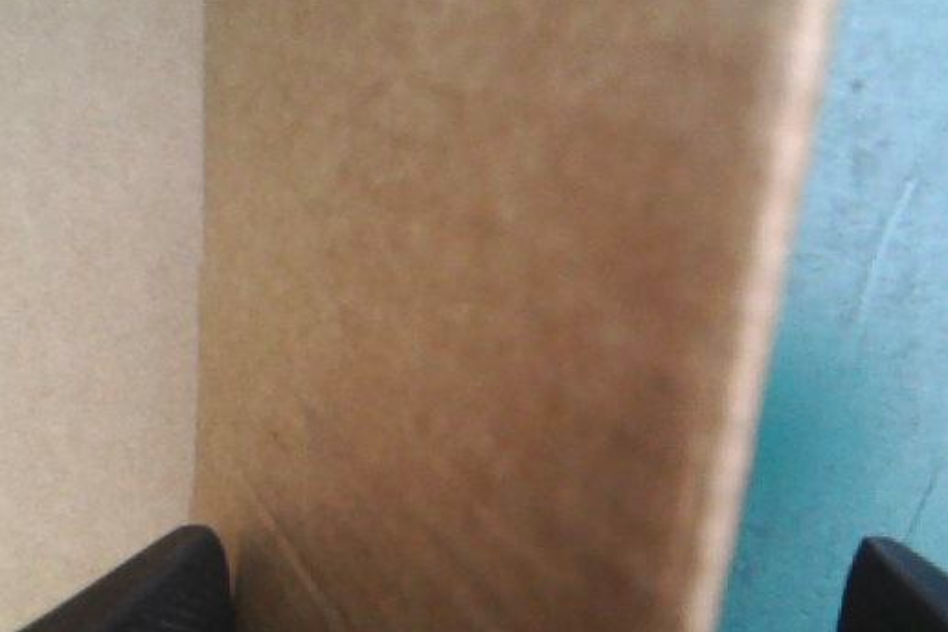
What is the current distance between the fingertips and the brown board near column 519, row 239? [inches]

Estimated at 2.5 in.

